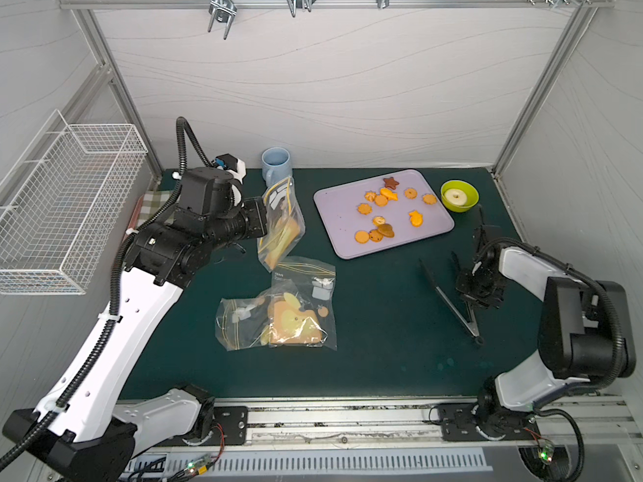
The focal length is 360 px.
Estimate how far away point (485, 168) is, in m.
1.27
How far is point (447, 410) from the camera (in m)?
0.77
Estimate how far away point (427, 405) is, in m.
0.79
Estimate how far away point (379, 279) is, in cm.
97.1
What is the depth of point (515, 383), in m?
0.61
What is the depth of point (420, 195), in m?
1.16
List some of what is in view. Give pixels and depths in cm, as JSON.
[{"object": "clear zip bag with duck", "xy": [280, 316], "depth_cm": 86.1}]
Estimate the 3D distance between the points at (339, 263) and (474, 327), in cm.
37.4
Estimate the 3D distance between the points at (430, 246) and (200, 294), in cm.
64.6
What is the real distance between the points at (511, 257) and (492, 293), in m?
0.21
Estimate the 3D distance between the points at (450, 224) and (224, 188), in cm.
80.5
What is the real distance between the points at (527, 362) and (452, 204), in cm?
59.4
